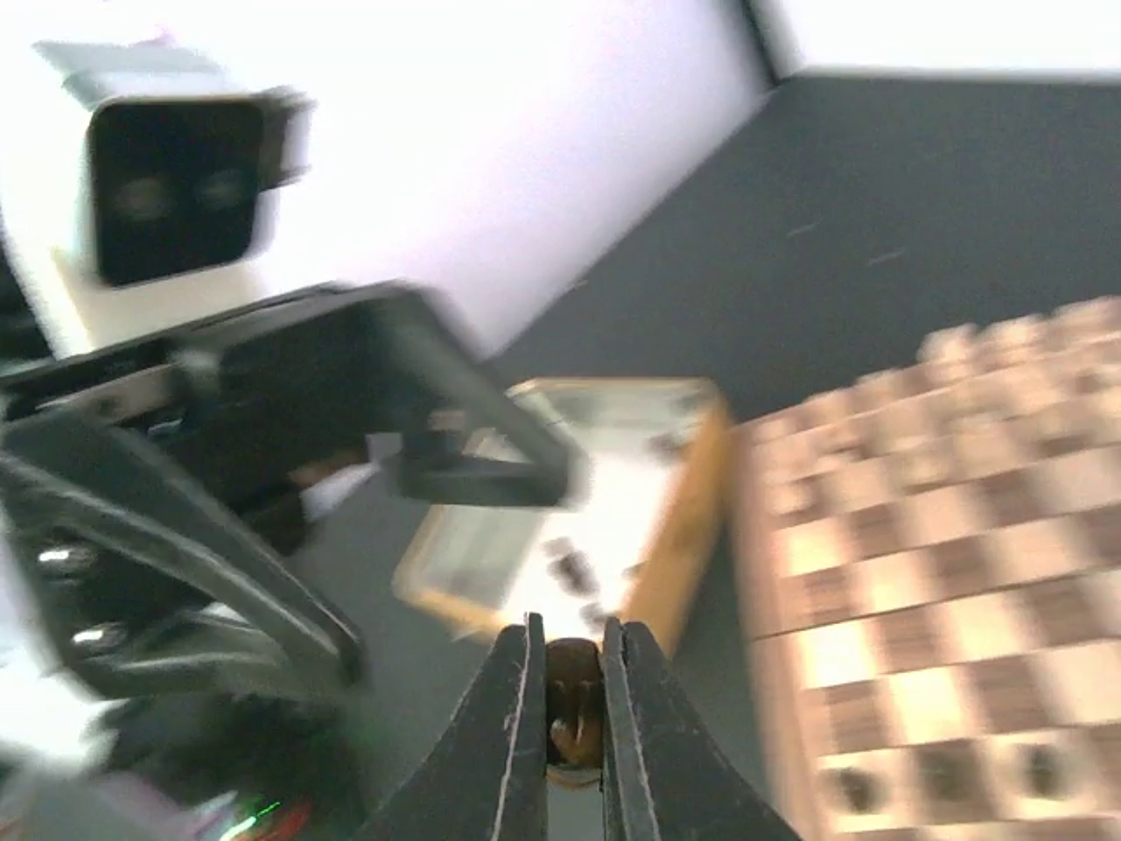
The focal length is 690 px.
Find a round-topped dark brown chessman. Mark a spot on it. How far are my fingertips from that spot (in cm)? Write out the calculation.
Where the fingertips would meet: pixel (573, 661), depth ≈ 9.6 cm
Round-topped dark brown chessman: pixel (573, 675), depth ≈ 8.4 cm
Forward = object depth − fingertip depth = 8.4 − 9.6 = -1.2 cm
Right of the fingertips ≈ 0.0 cm
Down from the fingertips ≈ -0.2 cm
Distance = √(forward² + right² + down²) = √((-1.2)² + 0.0² + (-0.2)²) = 1.2 cm
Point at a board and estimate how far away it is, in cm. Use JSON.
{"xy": [929, 517], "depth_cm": 33.6}
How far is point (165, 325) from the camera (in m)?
0.19
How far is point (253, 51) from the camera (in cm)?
56.4
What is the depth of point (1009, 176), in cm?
47.4
